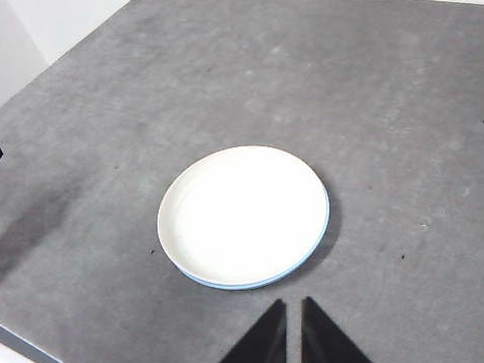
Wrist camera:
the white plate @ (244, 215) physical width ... 20 cm
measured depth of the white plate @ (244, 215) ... 56 cm
